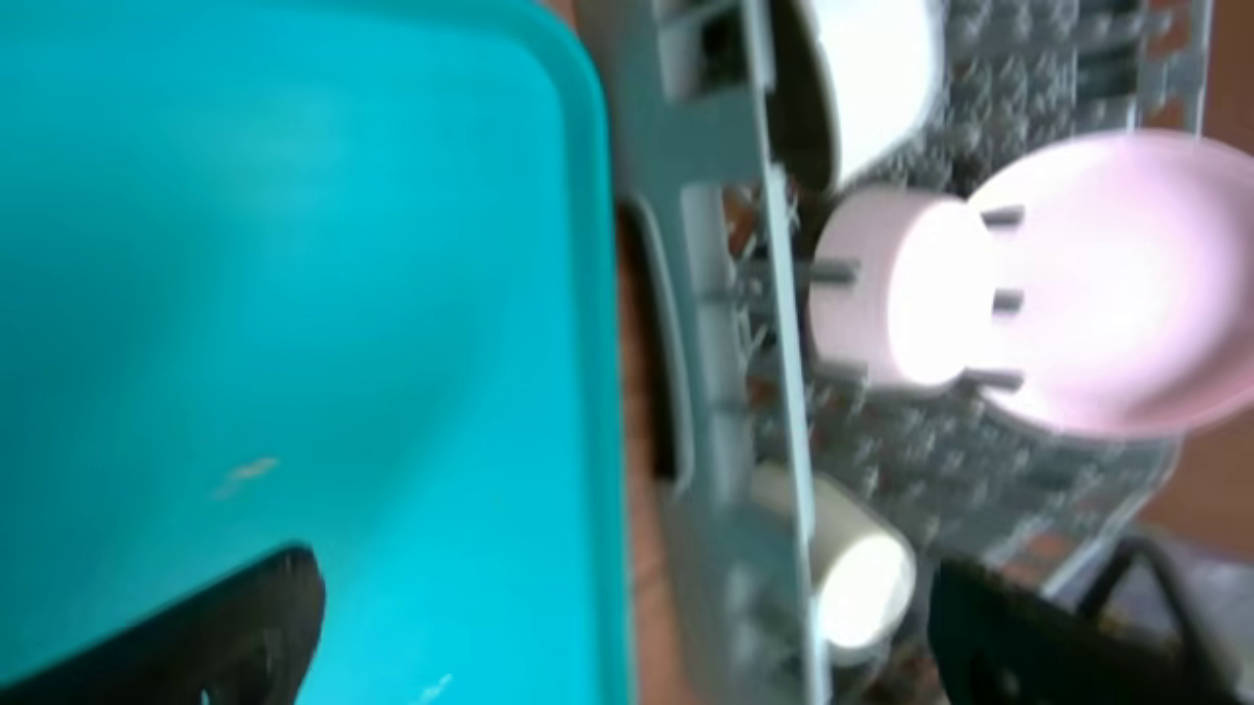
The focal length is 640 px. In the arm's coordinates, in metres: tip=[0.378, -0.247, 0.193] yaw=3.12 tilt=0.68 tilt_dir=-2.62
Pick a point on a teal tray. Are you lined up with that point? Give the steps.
Teal tray: at (310, 349)
Going straight down, the gripper lands at: (351, 387)
Error right in the image ≈ -0.014 m
Error up in the image ≈ 0.016 m
Image right, in the arm's axes = (cos(yaw), sin(yaw)) = (cos(3.12), sin(3.12)) = (-1.000, 0.022)
Image up, in the arm's axes = (-sin(yaw), cos(yaw)) = (-0.022, -1.000)
Move = error right * image right + error up * image up = -0.014 * (-1.000, 0.022) + 0.016 * (-0.022, -1.000) = (0.014, -0.016) m
New position = tip + move = (0.378, -0.247) + (0.014, -0.016) = (0.392, -0.263) m
Distance to move = sqrt(0.014^2 + (-0.016)^2) = 0.021 m
Lined up (within 0.02 m)? 0.021 >= 0.02, so no
